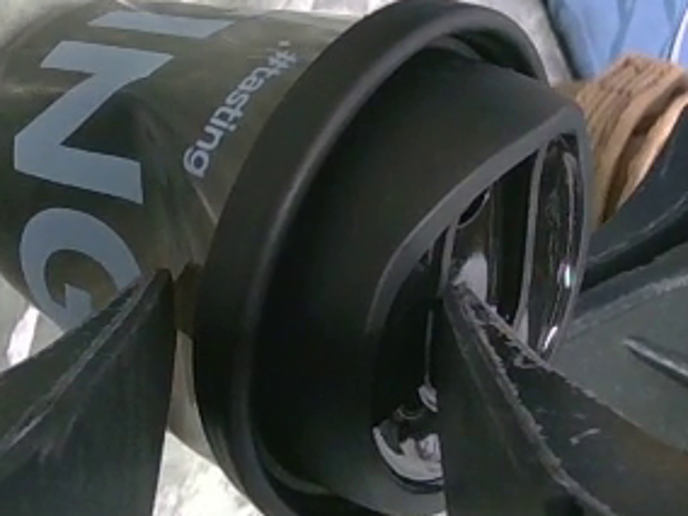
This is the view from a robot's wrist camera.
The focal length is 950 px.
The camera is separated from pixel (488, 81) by 14.2 cm.
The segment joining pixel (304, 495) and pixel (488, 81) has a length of 6.9 cm.
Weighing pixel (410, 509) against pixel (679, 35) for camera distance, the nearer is pixel (410, 509).
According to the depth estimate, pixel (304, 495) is 14.8 cm from the camera.
